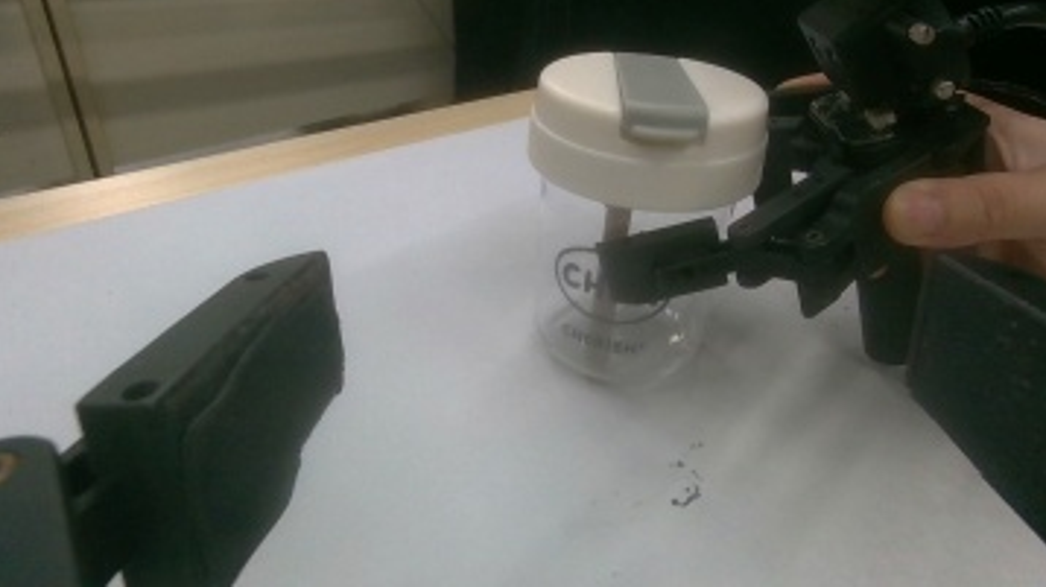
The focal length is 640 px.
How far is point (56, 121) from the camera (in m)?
1.195
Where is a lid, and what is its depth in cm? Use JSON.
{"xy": [650, 124], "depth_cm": 18.6}
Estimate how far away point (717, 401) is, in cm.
25.0
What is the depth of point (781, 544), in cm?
19.5
